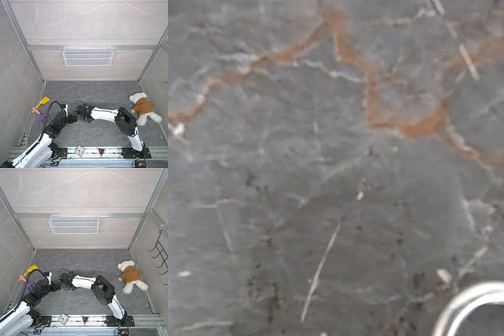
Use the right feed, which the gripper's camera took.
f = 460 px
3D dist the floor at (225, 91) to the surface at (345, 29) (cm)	2.6
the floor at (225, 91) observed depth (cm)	9.3
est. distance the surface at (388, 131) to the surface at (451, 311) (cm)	3.7
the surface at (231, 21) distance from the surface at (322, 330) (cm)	6.0
